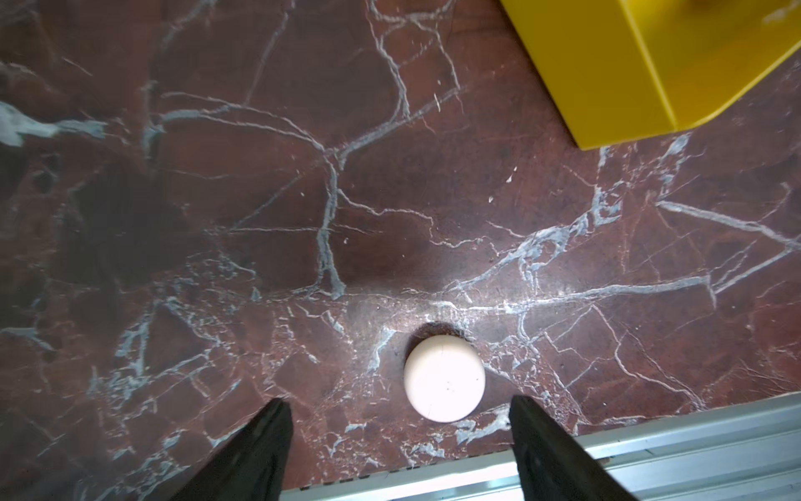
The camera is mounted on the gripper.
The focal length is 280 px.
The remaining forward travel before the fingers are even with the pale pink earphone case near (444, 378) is 0.051 m.
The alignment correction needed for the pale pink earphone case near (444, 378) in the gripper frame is 0.026 m right and 0.048 m down.
